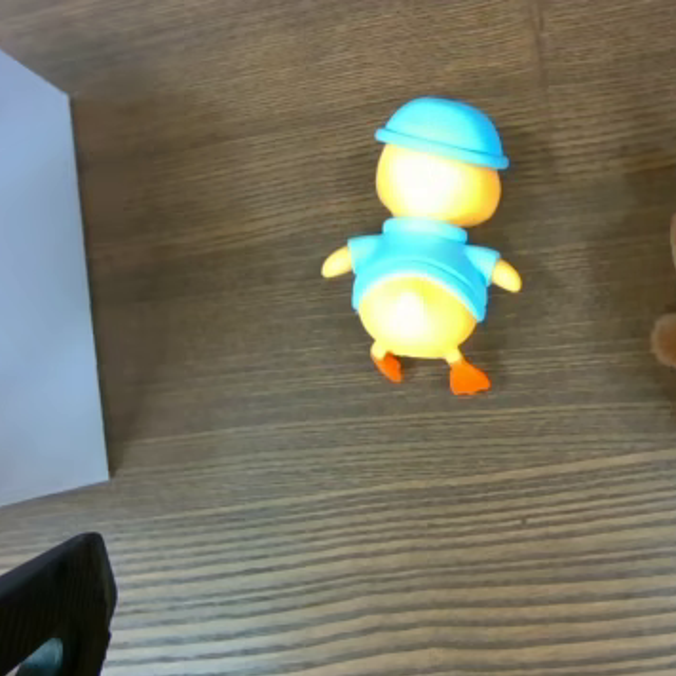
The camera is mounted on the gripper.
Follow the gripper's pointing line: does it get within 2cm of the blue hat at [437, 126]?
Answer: no
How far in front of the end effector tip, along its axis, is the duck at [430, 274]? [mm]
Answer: about 144mm
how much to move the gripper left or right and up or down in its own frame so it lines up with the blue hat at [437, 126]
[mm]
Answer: right: 5mm and up: 48mm
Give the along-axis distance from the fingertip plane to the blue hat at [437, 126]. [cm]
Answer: about 17.5cm
